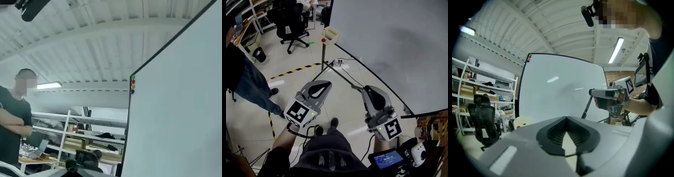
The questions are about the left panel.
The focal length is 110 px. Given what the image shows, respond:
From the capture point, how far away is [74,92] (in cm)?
351.5

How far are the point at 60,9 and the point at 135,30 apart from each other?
1.055 meters

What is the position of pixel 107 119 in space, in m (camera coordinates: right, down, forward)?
(-0.064, 0.659, 2.433)

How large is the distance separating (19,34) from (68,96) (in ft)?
7.486

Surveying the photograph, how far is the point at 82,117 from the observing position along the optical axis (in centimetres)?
248.3

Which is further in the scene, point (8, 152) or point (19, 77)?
point (19, 77)

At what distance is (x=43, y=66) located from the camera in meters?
2.554

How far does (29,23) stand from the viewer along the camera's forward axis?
155.5 centimetres

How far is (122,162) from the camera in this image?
56.2 cm

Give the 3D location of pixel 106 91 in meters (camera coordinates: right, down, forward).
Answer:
(-0.127, 0.085, 3.378)

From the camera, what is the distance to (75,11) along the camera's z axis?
150.9 cm

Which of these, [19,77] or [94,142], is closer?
[19,77]

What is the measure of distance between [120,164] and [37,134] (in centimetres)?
228.4

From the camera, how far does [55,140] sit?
12.102 ft

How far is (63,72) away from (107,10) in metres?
1.810

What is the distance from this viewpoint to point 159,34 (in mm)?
1764

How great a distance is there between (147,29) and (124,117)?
138.67 inches

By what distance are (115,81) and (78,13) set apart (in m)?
1.784

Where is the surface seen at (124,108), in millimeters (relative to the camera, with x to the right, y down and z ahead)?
(363, 531, 3219)

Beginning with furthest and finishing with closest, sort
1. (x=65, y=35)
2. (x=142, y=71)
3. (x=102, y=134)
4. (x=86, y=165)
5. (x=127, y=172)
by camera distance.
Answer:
(x=102, y=134) → (x=65, y=35) → (x=86, y=165) → (x=142, y=71) → (x=127, y=172)

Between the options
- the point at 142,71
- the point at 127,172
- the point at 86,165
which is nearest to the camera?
the point at 127,172

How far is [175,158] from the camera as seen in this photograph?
34.4cm

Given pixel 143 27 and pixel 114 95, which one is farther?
pixel 114 95
